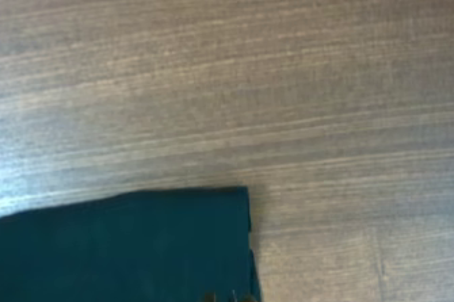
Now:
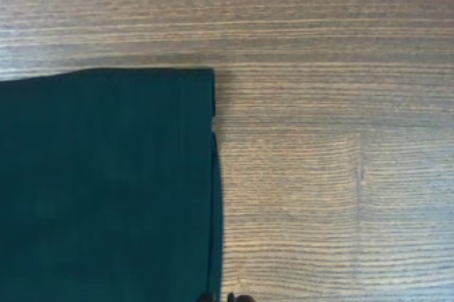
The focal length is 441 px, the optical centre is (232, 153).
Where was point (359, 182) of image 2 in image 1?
[381, 277]
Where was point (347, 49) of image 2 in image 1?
[351, 144]
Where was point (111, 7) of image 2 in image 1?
[117, 128]
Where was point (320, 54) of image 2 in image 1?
[324, 152]
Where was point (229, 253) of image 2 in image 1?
out of view
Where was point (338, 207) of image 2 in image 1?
out of view
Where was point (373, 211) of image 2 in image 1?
out of view
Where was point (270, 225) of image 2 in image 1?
out of view
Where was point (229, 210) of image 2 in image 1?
out of view
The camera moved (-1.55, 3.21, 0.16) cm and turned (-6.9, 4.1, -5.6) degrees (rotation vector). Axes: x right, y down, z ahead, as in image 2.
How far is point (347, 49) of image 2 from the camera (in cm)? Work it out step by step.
Same point in image 1: (351, 144)
Lens distortion: small
Corrected for the turn = (351, 144) rotated by (6.9, -4.1, 5.6) degrees = (321, 101)
Parallax in y = 101 - 49 = 52 px
Pixels from centre = 101 - 153 = -52 px
Depth = (focal length * move down - pixels from centre * move ahead) / parallax = (441 * 3.21 - (-52) * 0.16) / 52 = (1415.61 - (-8.32)) / 52 = 1423.93 / 52 = 27.4 cm
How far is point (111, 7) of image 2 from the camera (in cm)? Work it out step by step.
Same point in image 1: (117, 128)
Lens distortion: small
Corrected for the turn = (117, 128) rotated by (6.9, -4.1, 5.6) degrees = (86, 60)
Parallax in y = 60 - 7 = 53 px
Pixels from centre = 60 - 153 = -93 px
Depth = (focal length * move down - pixels from centre * move ahead) / parallax = (441 * 3.21 - (-93) * 0.16) / 53 = (1415.61 - (-14.88)) / 53 = 1430.49 / 53 = 27.0 cm
